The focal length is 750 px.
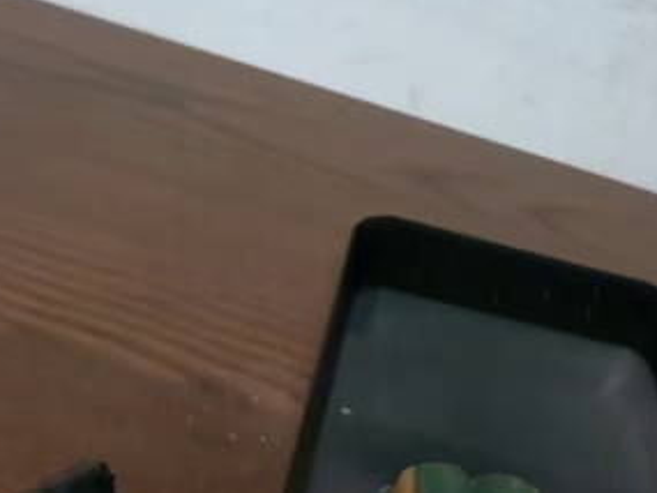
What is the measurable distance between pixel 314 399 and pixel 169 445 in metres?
0.06

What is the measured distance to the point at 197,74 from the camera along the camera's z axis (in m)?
0.59

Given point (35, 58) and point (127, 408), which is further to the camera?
point (35, 58)

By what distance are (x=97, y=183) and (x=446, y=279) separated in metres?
0.20

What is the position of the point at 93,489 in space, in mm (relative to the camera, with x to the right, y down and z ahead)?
(-27, 29, 94)

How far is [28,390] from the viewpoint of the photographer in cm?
31.5

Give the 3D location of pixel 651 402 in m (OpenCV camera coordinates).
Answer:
(0.169, 0.082, 0.372)

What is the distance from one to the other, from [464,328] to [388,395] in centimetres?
7.1

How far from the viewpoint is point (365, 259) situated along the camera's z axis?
406 millimetres

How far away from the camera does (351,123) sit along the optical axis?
0.58m

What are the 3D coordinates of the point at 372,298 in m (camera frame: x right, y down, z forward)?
(0.024, 0.027, 0.401)

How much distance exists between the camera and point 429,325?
39.0 cm

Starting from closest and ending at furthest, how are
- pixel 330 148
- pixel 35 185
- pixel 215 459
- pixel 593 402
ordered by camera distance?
pixel 215 459 < pixel 593 402 < pixel 35 185 < pixel 330 148

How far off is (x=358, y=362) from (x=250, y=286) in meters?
0.07

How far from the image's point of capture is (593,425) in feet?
1.16

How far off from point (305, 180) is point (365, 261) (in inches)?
4.16

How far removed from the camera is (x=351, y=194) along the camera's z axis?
1.611 feet

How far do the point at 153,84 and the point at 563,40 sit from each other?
304 mm

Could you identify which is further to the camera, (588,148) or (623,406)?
(588,148)

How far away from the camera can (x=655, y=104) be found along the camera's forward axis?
55.3 cm

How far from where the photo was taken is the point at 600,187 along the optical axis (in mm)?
577

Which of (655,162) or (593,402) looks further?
(655,162)

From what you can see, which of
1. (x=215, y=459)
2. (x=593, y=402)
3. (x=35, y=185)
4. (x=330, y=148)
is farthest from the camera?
(x=330, y=148)
